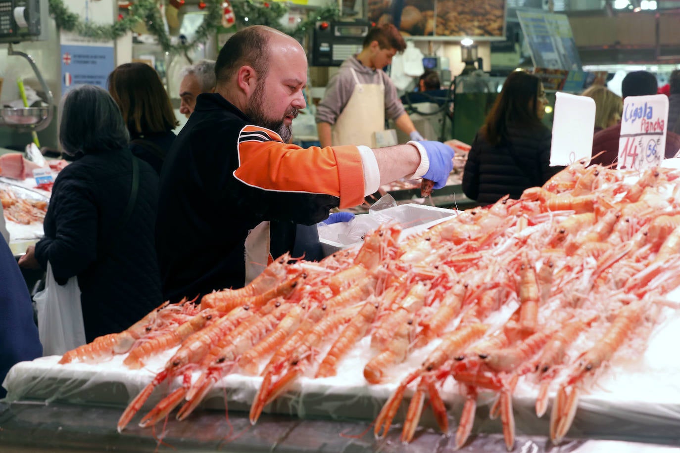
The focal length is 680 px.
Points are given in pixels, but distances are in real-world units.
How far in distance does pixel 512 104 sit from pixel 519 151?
0.96 ft

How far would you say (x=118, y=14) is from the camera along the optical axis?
6.48m

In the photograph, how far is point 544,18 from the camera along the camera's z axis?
5840 millimetres

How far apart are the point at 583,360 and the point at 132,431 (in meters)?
0.78

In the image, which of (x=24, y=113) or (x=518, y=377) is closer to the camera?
(x=518, y=377)

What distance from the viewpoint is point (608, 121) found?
15.0 feet

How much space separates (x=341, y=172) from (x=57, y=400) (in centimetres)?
86

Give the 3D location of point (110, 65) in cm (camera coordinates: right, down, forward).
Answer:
(-214, -151, 639)

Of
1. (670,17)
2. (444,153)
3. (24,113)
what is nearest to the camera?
(444,153)

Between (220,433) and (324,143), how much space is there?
15.2 ft

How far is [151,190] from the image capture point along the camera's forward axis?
10.1 feet

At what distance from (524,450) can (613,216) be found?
2.78 ft

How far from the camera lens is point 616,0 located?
6762 mm

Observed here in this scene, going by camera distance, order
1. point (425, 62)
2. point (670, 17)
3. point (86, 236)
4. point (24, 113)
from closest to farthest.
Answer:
1. point (86, 236)
2. point (24, 113)
3. point (670, 17)
4. point (425, 62)

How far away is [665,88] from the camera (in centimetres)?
611

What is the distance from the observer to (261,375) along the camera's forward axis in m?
1.26

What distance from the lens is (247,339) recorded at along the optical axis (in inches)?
52.9

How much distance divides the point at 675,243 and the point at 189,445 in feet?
3.65

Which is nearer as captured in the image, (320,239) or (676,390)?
(676,390)

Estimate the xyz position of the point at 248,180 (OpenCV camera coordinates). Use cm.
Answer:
(-25, -13, 185)

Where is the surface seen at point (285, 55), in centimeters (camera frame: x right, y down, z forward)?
(-17, -54, 215)

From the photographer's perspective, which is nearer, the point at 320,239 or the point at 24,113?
the point at 320,239

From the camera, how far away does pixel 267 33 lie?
215 centimetres
